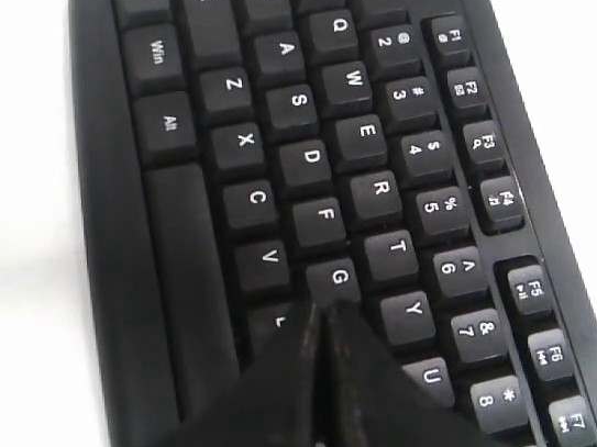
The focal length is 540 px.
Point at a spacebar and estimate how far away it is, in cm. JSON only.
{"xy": [200, 334], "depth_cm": 15.1}
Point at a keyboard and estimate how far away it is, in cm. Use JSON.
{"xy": [296, 138], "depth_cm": 16.8}
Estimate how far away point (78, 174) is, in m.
0.178
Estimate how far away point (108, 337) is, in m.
0.154
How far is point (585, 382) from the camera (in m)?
0.157
